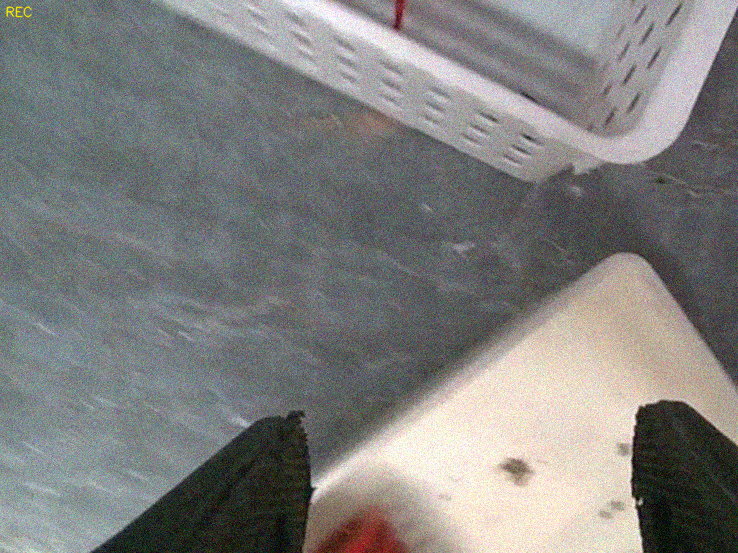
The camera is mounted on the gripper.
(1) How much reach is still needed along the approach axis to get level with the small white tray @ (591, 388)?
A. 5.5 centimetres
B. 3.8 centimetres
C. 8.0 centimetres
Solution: C.
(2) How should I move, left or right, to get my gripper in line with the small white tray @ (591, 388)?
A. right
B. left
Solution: A.
